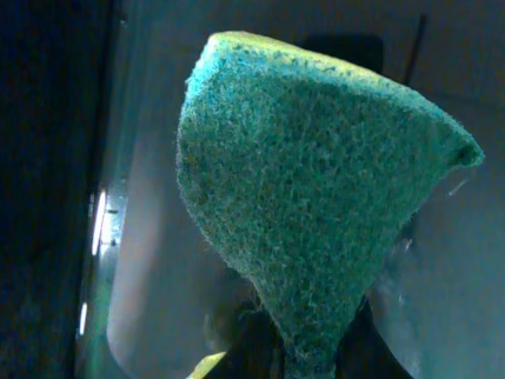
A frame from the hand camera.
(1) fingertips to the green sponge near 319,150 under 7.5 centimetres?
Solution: Yes
